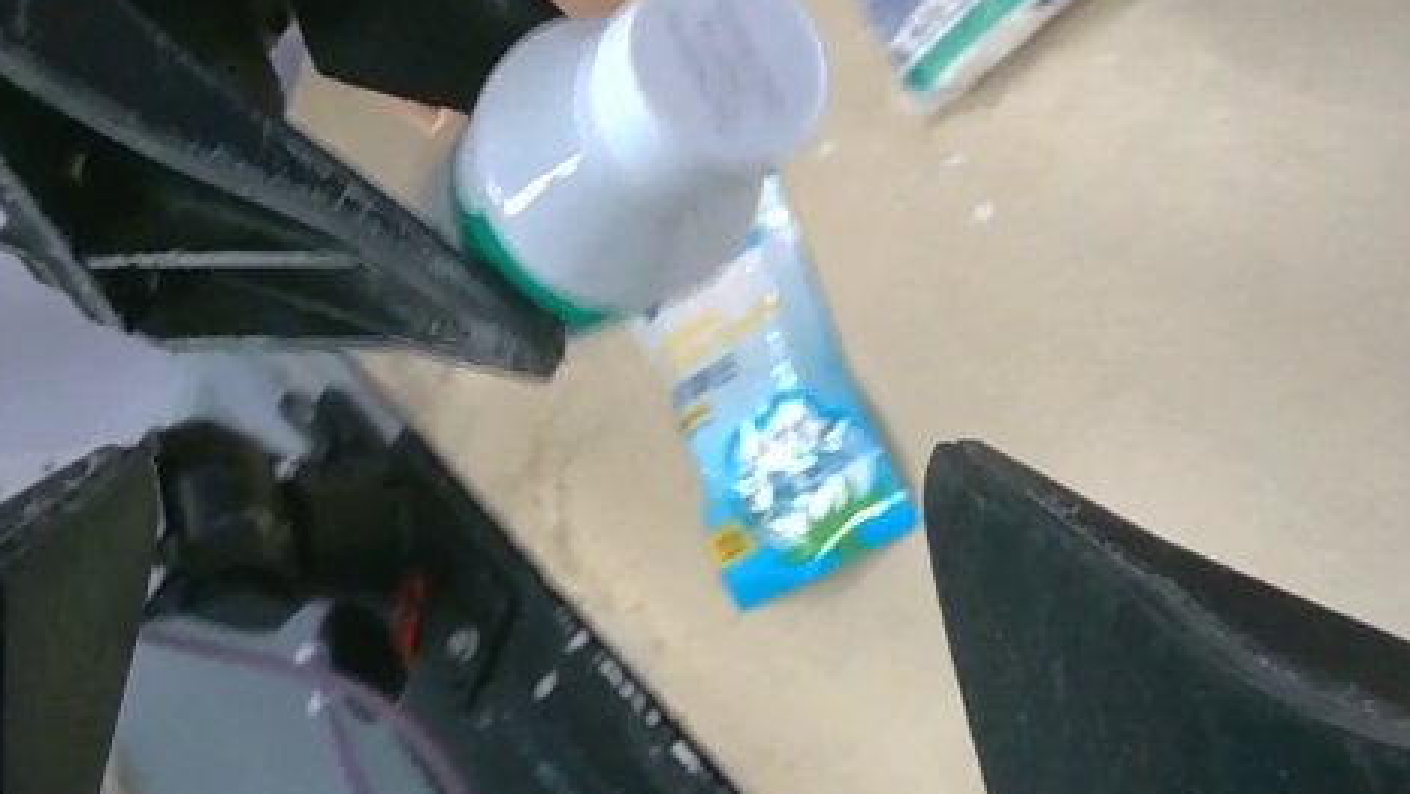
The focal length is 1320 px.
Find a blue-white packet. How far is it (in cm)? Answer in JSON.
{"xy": [807, 502], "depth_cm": 45.7}
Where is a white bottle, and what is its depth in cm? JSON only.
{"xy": [647, 110], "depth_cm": 16.4}
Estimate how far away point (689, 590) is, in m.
0.518
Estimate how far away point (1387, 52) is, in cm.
33.8
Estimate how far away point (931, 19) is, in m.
0.431
